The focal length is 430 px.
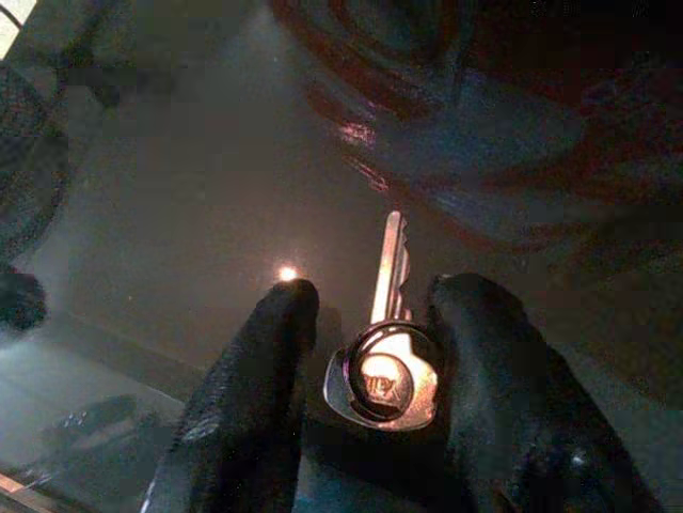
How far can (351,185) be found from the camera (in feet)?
0.461

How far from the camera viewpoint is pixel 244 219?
145 millimetres

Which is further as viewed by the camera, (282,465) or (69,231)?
(69,231)

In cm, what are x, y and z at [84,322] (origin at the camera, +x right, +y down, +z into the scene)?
(-9.0, 2.5, 14.8)

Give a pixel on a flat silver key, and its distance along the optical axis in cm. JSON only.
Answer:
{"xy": [387, 352], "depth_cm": 9.5}

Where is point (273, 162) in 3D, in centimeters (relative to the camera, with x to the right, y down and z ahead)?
(-2.4, -3.1, 15.0)

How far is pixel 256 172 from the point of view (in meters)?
0.151

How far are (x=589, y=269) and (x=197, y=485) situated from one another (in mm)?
110

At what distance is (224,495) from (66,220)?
149 mm

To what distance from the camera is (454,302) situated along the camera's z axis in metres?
0.088

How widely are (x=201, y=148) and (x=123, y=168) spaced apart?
0.034 m

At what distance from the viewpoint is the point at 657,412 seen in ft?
0.337

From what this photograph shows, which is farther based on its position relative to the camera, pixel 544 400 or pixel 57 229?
pixel 57 229

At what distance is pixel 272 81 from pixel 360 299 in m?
0.093

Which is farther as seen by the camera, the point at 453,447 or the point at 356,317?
the point at 356,317

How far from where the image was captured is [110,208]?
16.1cm

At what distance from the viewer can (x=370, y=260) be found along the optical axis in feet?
0.421

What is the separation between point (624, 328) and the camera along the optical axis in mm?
110
